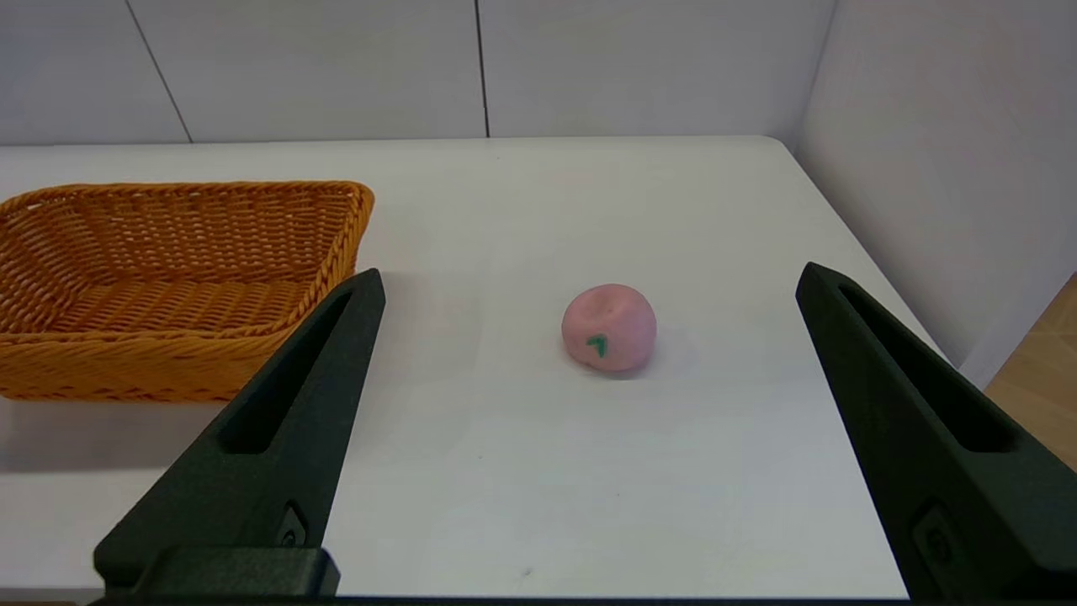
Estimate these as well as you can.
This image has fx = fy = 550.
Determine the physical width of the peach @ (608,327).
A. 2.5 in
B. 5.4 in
A
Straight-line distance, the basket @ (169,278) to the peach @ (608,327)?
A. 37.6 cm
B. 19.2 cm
A
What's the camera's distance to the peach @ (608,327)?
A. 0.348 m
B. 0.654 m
A
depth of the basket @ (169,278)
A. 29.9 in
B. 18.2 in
B
